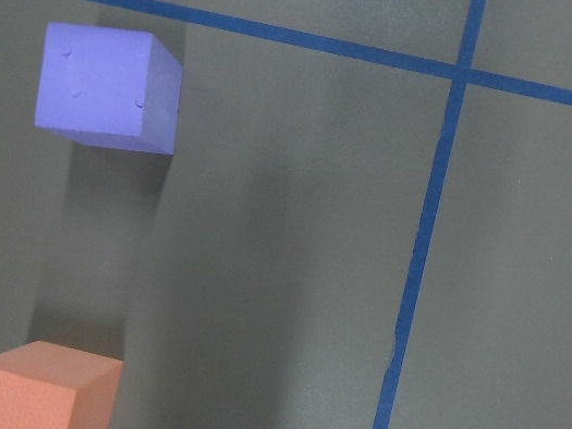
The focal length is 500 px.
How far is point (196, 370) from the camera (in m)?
0.338
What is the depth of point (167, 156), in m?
0.340
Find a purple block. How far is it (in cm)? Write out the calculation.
Position in the image: (109, 89)
Edge pixels: (40, 80), (179, 95)
Size in the image = √((179 − 40)² + (95 − 80)²) = 140 px
True size ≈ 8.1 cm
Distance from the camera = focal length × true size ÷ size in the image = 500 × 8.1 ÷ 140 = 28.9 cm
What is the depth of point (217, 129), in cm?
34.0
